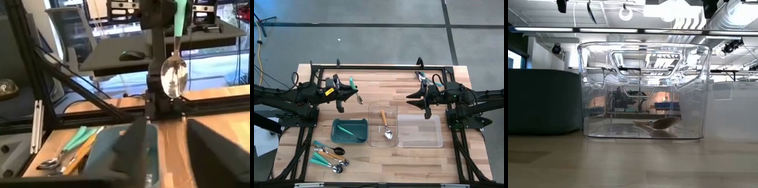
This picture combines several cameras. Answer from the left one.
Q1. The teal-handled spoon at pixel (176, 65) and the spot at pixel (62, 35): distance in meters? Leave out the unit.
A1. 2.25

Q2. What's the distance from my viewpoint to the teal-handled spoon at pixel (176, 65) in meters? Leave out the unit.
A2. 0.30

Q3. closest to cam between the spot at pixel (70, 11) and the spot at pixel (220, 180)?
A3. spot at pixel (220, 180)

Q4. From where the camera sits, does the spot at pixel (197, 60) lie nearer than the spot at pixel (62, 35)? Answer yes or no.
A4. No

